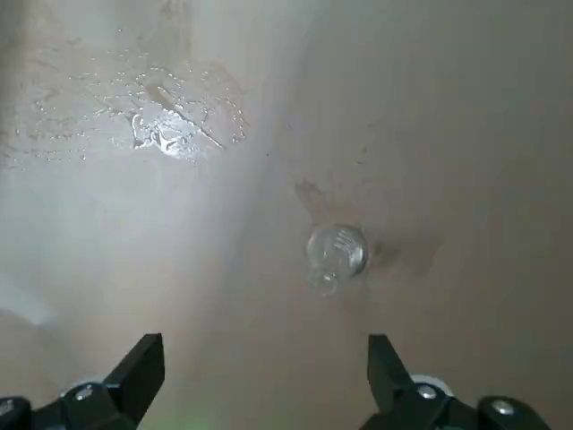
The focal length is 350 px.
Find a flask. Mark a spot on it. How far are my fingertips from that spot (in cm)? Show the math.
Where the fingertips would meet: pixel (268, 338), depth ~ 15.6 cm
Flask: pixel (337, 251), depth ~ 54.9 cm
Forward = object depth - fingertip depth = 54.9 - 15.6 = 39.3 cm
Right of the fingertips ~ 8.6 cm
Down from the fingertips ~ 0.0 cm
Total distance = sqrt(forward**2 + right**2 + down**2) = sqrt(39.3**2 + 8.6**2 + 0.0**2) = 40.2 cm
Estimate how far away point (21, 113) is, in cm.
64.8
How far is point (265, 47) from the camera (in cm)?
52.5
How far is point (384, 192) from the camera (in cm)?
51.9
